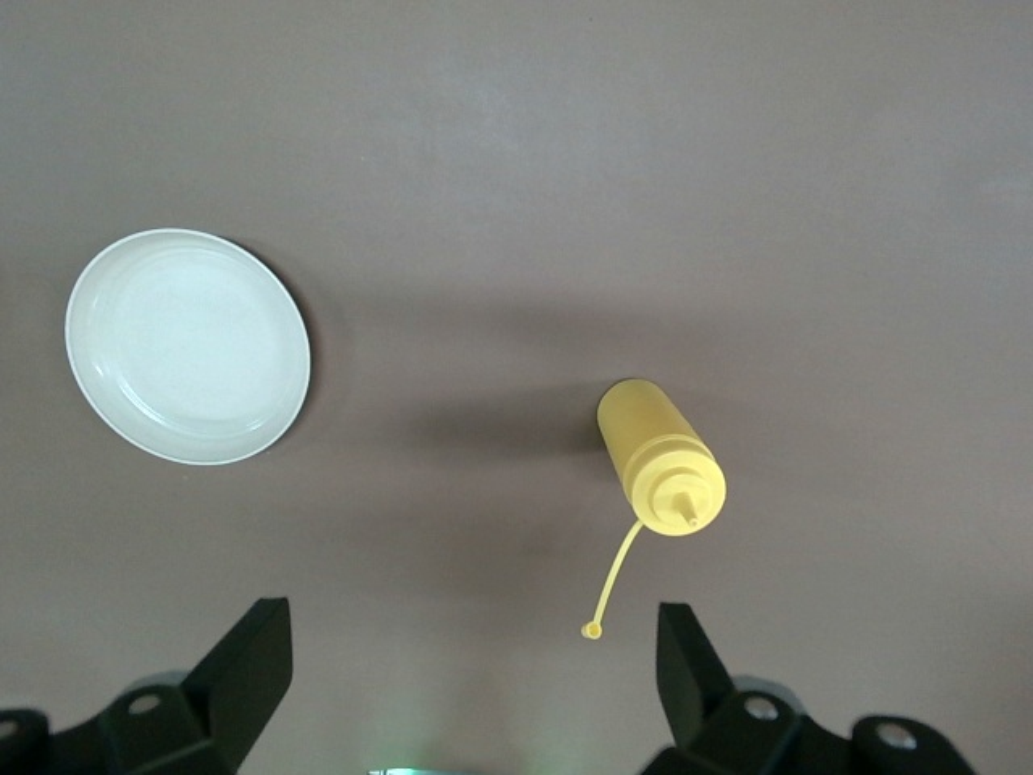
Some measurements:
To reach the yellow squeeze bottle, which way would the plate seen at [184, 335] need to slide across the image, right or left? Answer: right
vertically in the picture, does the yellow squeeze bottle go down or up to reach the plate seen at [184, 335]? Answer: up
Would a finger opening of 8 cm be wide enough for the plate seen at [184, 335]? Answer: no
